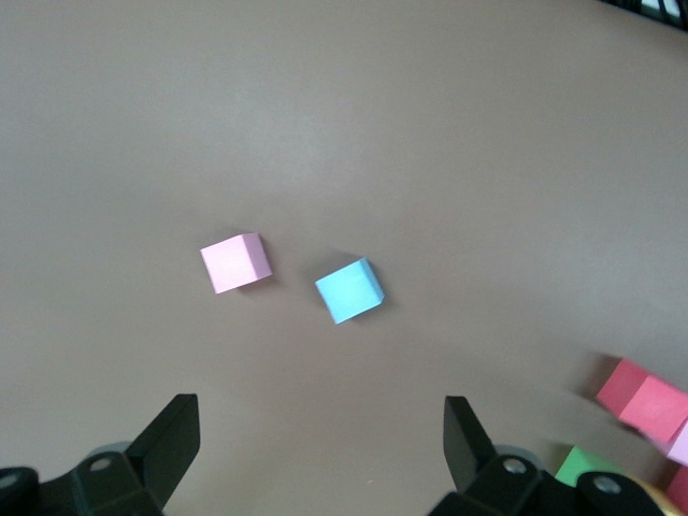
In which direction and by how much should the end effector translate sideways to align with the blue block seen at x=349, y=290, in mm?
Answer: Right by 13 millimeters.
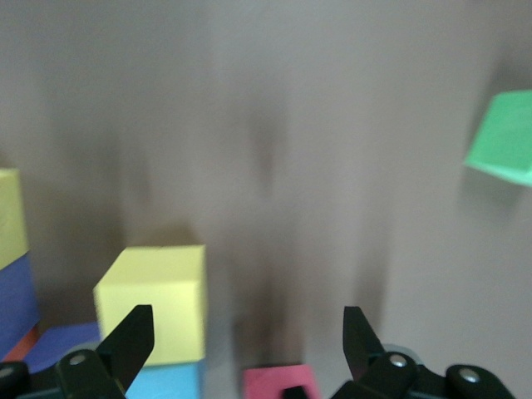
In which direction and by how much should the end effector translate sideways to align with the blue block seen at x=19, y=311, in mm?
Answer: Left by 170 millimeters.
